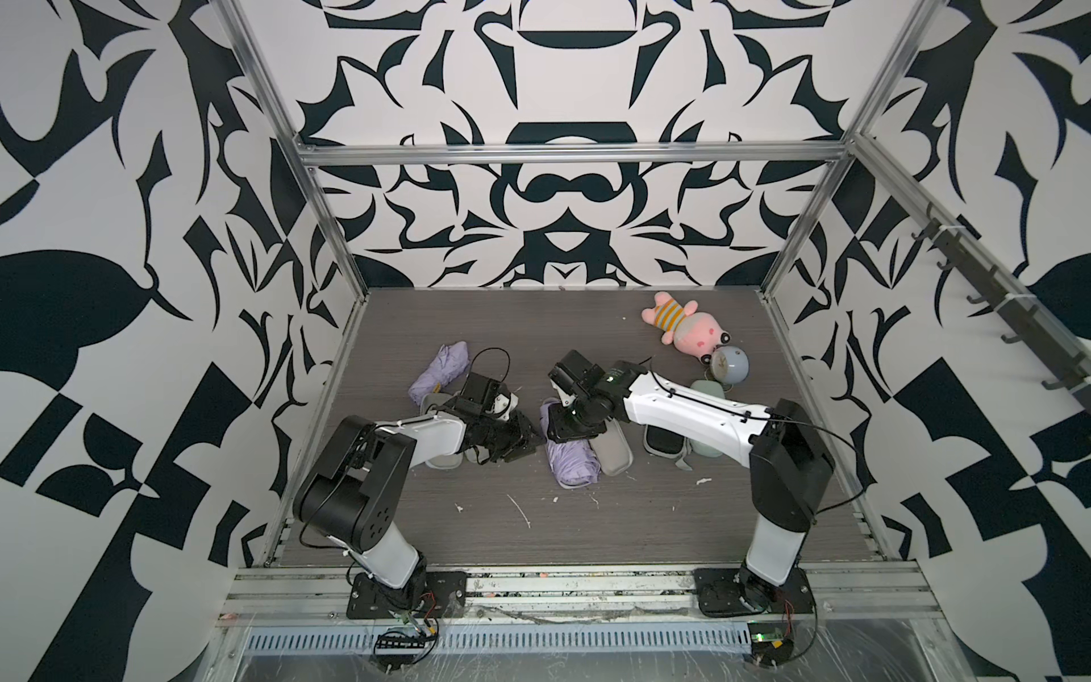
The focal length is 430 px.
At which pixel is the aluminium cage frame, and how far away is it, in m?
(914, 591), 0.768 m
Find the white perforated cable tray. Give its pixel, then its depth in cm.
(630, 640), 71.4 cm
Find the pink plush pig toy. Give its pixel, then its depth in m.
(695, 333), 1.049 m
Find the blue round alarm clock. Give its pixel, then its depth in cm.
(729, 365), 97.4 cm
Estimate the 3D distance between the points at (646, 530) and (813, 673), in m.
0.317
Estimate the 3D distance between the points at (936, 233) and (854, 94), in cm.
36.7
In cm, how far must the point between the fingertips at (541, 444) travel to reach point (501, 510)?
14.9
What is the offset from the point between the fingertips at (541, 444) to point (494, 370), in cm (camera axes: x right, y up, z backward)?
-9.3, 16.0, 4.9
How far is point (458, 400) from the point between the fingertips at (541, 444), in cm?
22.9
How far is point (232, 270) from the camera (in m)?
0.788
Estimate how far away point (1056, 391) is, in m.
0.539
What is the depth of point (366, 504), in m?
0.462
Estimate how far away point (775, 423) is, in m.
0.524
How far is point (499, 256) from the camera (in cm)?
118.6
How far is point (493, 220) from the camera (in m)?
1.111
